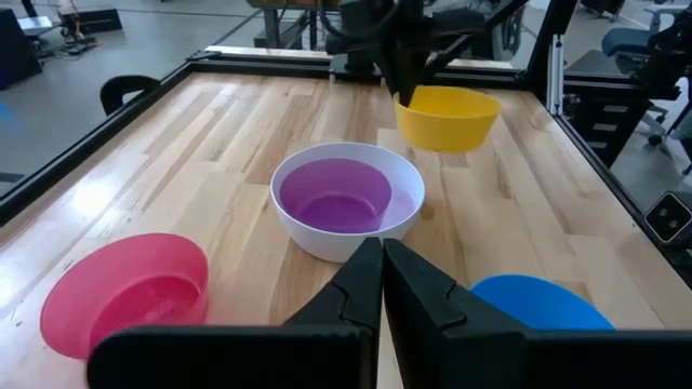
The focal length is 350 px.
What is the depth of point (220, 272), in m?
0.359
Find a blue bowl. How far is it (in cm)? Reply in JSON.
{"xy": [534, 300], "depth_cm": 30.3}
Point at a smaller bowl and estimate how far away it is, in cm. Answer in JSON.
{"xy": [135, 285], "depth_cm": 33.8}
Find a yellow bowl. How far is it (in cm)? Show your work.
Position in the image: (448, 118)
Edges: (397, 116), (493, 122)
Size in the image = √((493 - 397)² + (122 - 116)²) = 96 px
Real size ≈ 10.5 cm
Depth = focal length · real size / size in the image = 350 · 10.5 / 96 = 38.3 cm
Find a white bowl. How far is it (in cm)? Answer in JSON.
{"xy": [332, 246], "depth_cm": 33.6}
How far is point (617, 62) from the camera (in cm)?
228.1
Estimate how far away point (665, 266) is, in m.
0.375
